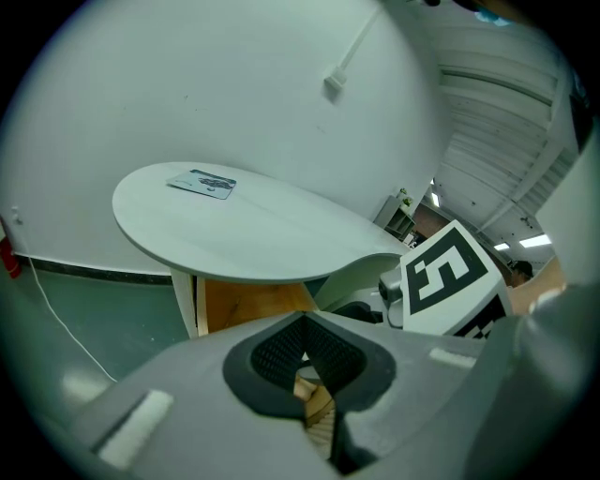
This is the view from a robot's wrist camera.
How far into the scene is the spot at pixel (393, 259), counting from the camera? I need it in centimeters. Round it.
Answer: It's 50cm away.
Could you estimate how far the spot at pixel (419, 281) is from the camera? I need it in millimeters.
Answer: Looks like 77mm.
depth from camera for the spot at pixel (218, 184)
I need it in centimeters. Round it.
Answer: It's 26cm away.
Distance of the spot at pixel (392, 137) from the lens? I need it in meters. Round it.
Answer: About 0.74m.
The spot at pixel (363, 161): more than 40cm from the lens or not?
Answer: yes
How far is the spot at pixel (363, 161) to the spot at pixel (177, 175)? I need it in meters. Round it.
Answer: Approximately 0.94m.
